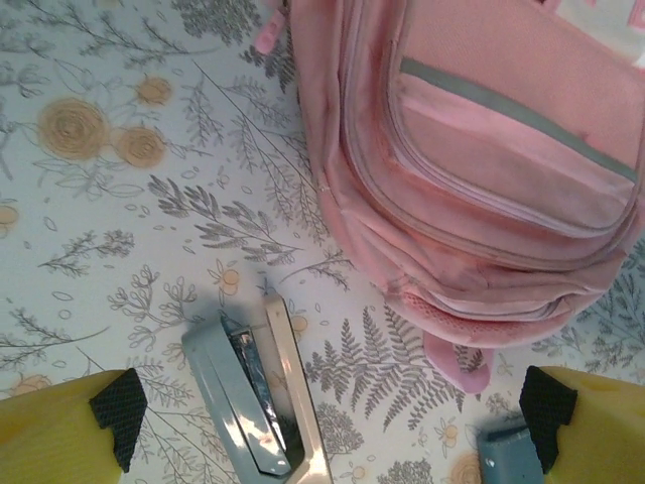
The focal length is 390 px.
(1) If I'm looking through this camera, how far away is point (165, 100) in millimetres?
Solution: Roughly 263 mm.
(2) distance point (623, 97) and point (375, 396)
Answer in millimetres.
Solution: My estimate is 296 mm.
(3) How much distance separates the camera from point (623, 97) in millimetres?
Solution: Maybe 296 mm.
